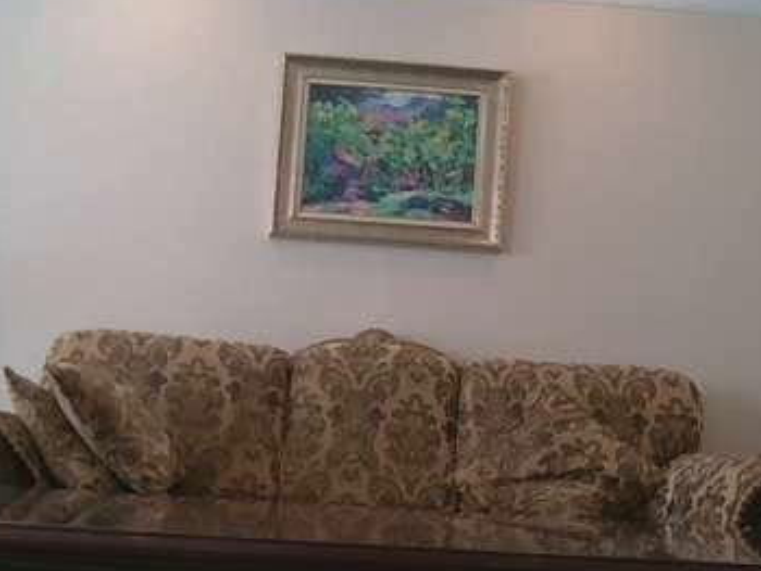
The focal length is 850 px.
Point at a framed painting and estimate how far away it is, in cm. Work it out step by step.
Location: (396, 148)
Opposite edges: (280, 145), (508, 161)
Size in pixels = sqrt((508 - 280)^2 + (161 - 145)^2) = 229 px
Actual size ≈ 77.5 cm
Depth = focal length * actual size / size in pixels = 850 * 77.5 / 229 = 287.7 cm
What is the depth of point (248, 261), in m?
2.855
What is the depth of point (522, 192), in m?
2.906
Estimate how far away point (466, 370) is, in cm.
261.5
